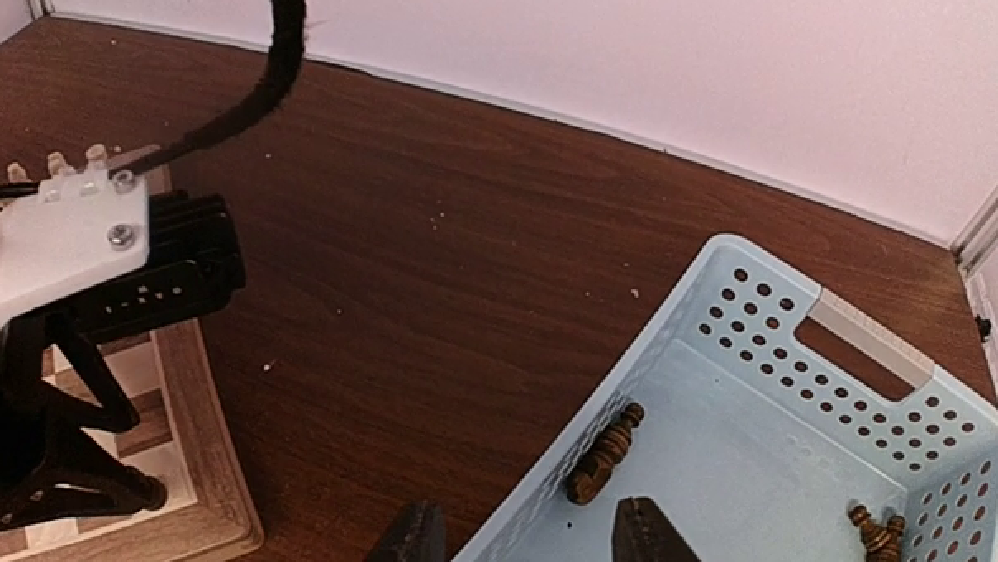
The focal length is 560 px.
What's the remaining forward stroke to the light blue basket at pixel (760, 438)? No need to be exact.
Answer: Roughly 0.15m.
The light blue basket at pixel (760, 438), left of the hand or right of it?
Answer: The light blue basket at pixel (760, 438)? right.
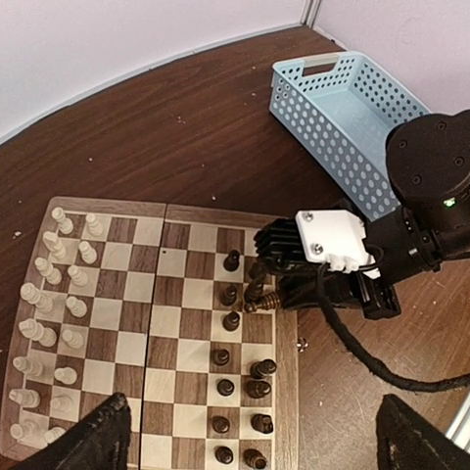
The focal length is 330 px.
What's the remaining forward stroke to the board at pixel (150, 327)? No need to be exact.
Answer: Roughly 0.17m.
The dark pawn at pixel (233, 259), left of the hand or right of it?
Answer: The dark pawn at pixel (233, 259)? left.
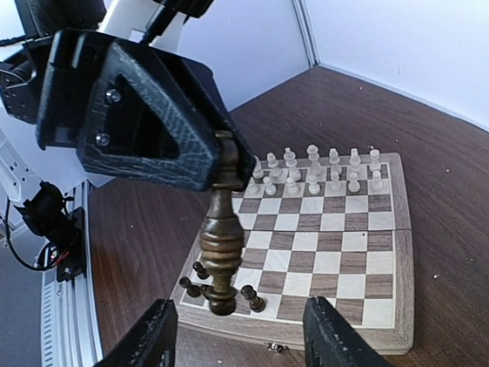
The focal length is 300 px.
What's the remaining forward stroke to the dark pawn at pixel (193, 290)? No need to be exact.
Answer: Roughly 0.17m.
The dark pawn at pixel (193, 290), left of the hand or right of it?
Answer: The dark pawn at pixel (193, 290)? left.
